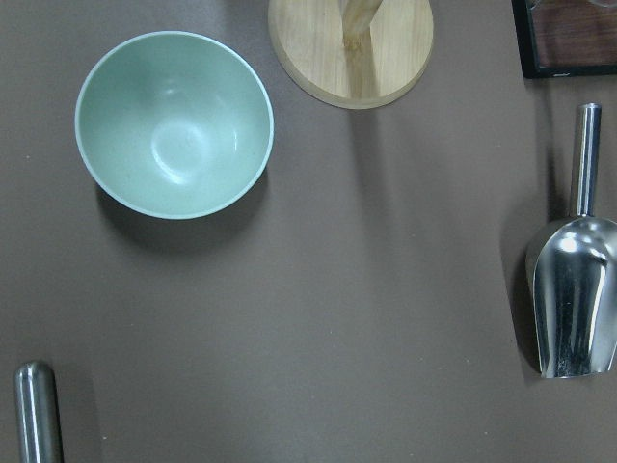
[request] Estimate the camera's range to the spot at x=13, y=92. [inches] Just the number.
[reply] 13.6
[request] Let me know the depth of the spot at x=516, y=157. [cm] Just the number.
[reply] 41.3
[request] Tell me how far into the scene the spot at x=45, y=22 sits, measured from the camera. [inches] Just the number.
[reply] 14.0
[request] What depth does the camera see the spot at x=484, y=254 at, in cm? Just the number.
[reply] 40.0
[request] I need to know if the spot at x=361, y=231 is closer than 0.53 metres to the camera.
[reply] Yes
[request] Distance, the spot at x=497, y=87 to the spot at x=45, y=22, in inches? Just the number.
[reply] 15.5
